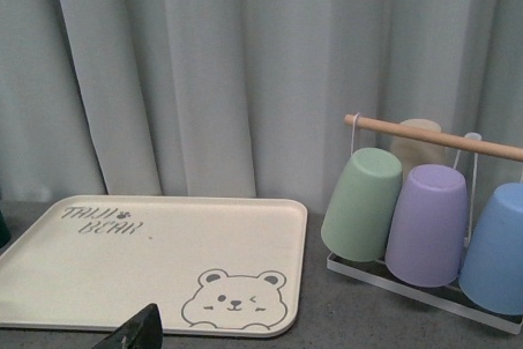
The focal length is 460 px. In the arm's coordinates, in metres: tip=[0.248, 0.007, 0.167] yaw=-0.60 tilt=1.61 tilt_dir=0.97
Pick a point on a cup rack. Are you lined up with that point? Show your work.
Cup rack: at (467, 145)
Spot straight below the gripper: below the picture
Gap right in the picture ≈ 0.165 m
Gap up in the picture ≈ 0.391 m
Picture right, in the arm's axes = (cos(yaw), sin(yaw)) = (cos(-0.60), sin(-0.60)) = (0.825, -0.565)
Picture up, in the arm's axes = (-sin(yaw), cos(yaw)) = (0.565, 0.825)
Move = gap right * picture right + gap up * picture up = 0.165 * (0.825, -0.565) + 0.391 * (0.565, 0.825) = (0.357, 0.229) m
Goal = tip + move = (0.248, 0.007) + (0.357, 0.229) = (0.605, 0.236) m
Length of the move = sqrt(0.357^2 + 0.229^2) = 0.424 m
Lined up (within 0.02 m)? 0.424 >= 0.02, so no
